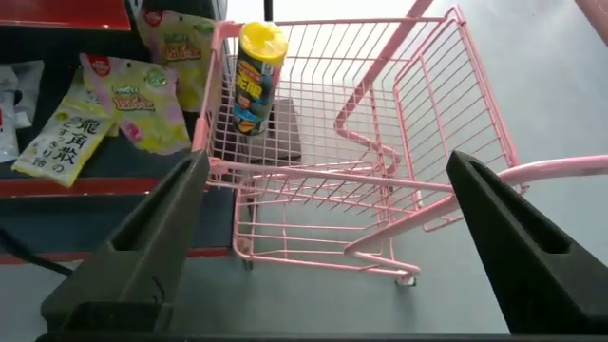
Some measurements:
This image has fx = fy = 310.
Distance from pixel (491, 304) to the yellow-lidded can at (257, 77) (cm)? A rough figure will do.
My estimate is 116 cm.

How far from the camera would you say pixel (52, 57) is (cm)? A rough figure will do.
73 cm from the camera.

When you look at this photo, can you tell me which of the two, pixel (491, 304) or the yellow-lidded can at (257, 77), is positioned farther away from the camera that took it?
Pixel (491, 304).

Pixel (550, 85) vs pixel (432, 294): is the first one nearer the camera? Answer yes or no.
No

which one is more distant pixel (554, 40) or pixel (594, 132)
I'd go with pixel (554, 40).

